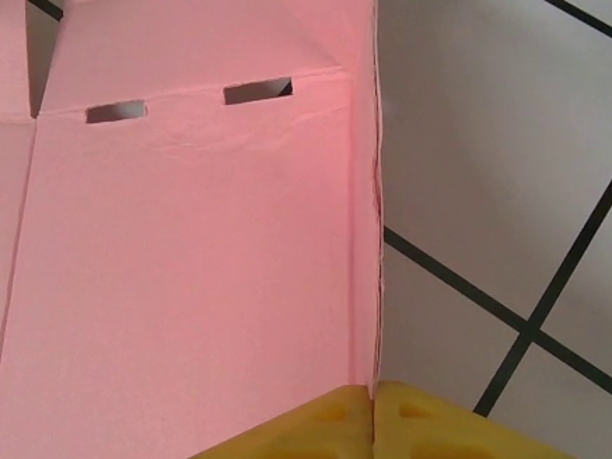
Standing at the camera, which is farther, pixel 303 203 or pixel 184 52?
pixel 184 52

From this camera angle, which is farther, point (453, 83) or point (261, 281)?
point (453, 83)

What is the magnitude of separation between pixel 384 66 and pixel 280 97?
0.139 ft

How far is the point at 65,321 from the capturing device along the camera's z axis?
15.3 cm

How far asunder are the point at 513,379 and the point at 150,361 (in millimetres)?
96

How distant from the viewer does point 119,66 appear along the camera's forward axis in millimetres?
168

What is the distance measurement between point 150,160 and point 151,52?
0.112ft

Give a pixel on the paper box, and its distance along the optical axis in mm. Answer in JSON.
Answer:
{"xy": [164, 290], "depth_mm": 149}

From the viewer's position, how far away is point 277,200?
0.146 metres

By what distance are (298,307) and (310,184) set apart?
0.103ft

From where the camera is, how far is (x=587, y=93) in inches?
6.55

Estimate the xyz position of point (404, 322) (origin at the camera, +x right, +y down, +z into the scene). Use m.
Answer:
(0.027, 0.026, 0.153)

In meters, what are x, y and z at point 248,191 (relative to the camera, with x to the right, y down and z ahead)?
(-0.015, -0.010, 0.149)

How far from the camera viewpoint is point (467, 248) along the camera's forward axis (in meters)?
0.157

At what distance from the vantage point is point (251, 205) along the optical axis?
0.148 meters

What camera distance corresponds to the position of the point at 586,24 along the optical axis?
0.567 ft

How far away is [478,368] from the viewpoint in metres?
0.148
